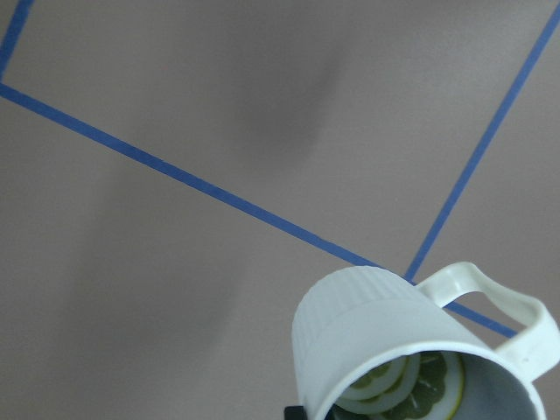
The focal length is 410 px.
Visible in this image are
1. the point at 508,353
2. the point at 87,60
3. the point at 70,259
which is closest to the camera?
the point at 508,353

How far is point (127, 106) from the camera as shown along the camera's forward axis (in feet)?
1.097

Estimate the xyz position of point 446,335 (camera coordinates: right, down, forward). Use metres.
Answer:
(0.057, 0.042, 0.140)

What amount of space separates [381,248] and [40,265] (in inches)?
12.10

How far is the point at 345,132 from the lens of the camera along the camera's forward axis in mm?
362

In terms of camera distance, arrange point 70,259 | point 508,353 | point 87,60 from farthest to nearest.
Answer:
point 70,259
point 87,60
point 508,353

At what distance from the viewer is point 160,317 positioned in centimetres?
37.6

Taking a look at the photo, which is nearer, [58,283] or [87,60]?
[87,60]

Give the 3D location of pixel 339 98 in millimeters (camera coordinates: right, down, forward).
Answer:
(52, -99, 355)

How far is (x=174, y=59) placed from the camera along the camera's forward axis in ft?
1.087

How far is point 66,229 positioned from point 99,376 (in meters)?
0.143

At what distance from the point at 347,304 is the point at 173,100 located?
0.810 feet

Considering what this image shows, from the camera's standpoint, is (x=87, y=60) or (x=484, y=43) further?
(x=484, y=43)

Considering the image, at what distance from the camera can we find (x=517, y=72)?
370mm

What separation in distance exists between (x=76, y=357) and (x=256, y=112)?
27.7 centimetres

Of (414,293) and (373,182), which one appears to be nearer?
(414,293)

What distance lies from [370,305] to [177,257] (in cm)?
24.6

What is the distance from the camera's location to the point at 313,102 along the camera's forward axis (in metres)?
0.353

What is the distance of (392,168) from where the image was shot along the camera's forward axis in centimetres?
37.4

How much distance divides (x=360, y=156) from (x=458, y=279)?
0.166m

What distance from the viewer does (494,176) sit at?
388mm

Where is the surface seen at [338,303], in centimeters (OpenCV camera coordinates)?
(2.4, 3.8, 16.9)

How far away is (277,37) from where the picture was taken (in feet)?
1.107
